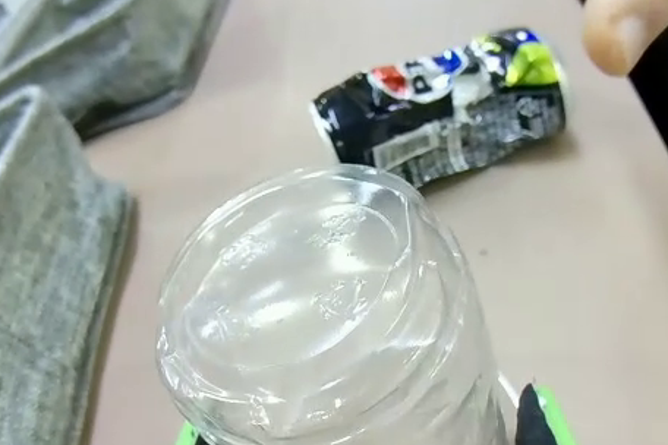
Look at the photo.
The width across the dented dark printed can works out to 0.052 metres.
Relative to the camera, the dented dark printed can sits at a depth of 0.214 metres.
